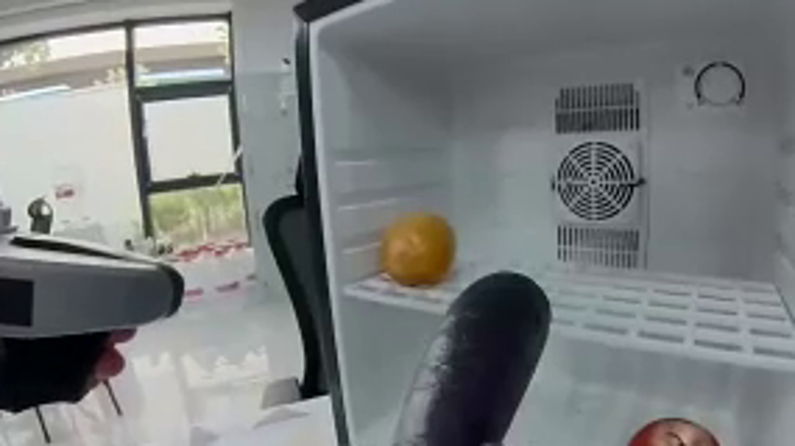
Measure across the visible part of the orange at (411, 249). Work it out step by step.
Physical span ≈ 6.1 cm
Edge pixels: (380, 249), (453, 249)
Span in the image = 453 - 380 = 73 px
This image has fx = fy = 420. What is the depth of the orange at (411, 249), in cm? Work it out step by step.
Distance = focal length × physical span / span in the image = 420 × 6.1 / 73 = 35.1 cm
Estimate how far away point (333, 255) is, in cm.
37.4
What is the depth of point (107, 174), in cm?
301.8
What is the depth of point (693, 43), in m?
0.333
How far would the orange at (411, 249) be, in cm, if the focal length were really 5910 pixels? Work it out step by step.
Distance = focal length × physical span / span in the image = 5910 × 6.1 / 73 = 493.8 cm
